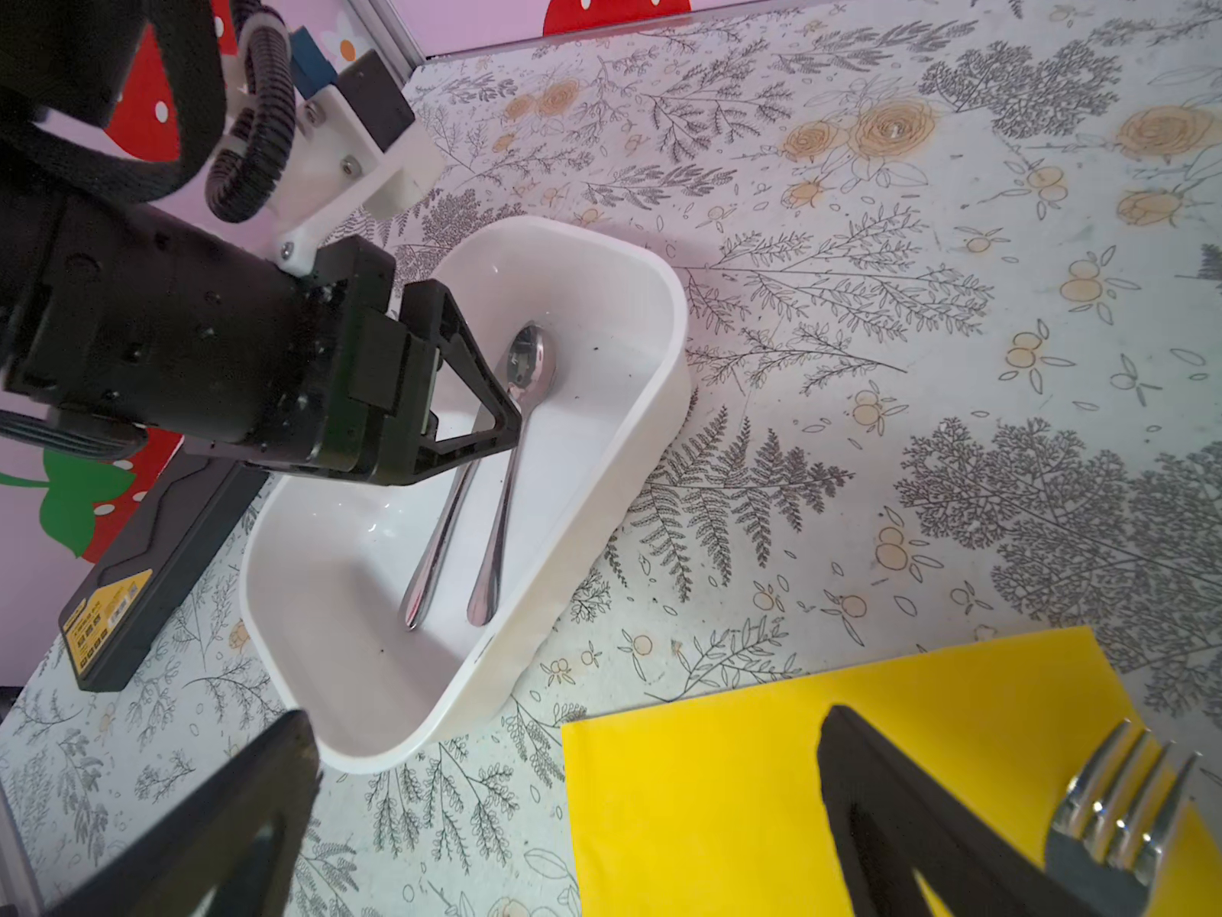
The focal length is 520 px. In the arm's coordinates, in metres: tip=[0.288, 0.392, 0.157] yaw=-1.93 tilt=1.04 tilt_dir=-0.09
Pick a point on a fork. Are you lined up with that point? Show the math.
Fork: at (1120, 793)
Where the gripper would land if lowered vertically: (707, 748)
Error right in the picture ≈ 0.124 m
Error up in the picture ≈ -0.013 m
Picture right, in the arm's axes = (cos(yaw), sin(yaw)) = (cos(-1.93), sin(-1.93)) = (-0.352, -0.936)
Picture up, in the arm's axes = (-sin(yaw), cos(yaw)) = (0.936, -0.352)
Move = error right · picture right + error up · picture up = 0.124 · (-0.352, -0.936) + (-0.013) · (0.936, -0.352) = (-0.056, -0.111) m
Target = tip + move = (0.288, 0.392) + (-0.056, -0.111) = (0.232, 0.281) m
Distance to move = √((-0.056)² + (-0.111)²) = 0.124 m
Lined up (within 0.02 m)? 0.124 ≥ 0.02, so no
